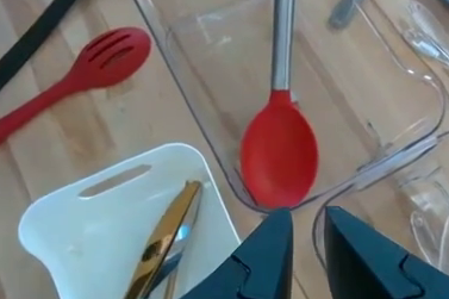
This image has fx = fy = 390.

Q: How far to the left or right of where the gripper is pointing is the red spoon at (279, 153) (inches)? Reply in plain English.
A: In the left-right direction, the red spoon at (279, 153) is displaced from the claw by 0.4in left.
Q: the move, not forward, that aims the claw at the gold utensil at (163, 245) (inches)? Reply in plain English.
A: Centering the claw on the gold utensil at (163, 245) means moving it 4.1in left and 4.8in down.
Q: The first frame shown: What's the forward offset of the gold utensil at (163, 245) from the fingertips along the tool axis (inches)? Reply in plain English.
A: Projected onto the approach axis, the distance from the fingertips to the gold utensil at (163, 245) comes to 7.0in.
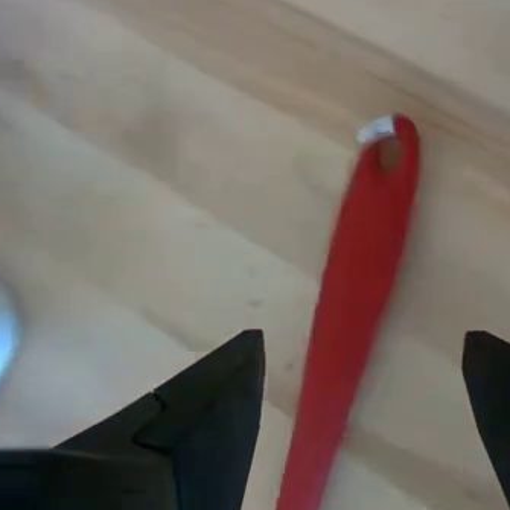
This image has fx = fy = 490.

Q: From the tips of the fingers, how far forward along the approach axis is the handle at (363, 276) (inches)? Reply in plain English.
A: Along the tool axis, the handle at (363, 276) sits beyond the tool tip by 2.1in.
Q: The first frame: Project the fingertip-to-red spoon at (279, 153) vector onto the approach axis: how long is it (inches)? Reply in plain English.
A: For the fingertips to be even with the red spoon at (279, 153), the arm must advance 9.4in.
